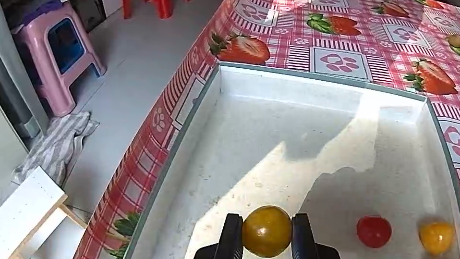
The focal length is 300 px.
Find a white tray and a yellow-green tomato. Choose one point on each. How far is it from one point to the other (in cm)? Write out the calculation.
White tray: at (313, 87), depth ≈ 27.4 cm
Yellow-green tomato: at (267, 231), depth ≈ 10.9 cm
Difference in the image plane ≈ 9.8 cm
Depth difference = 27.4 - 10.9 = 16.5 cm
Straight-line distance = √(difference in the image plane² + depth difference²) = √(9.8² + 16.5²) = 19.2 cm
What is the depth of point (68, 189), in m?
0.850
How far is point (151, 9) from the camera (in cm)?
185.9
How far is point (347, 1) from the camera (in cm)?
51.7
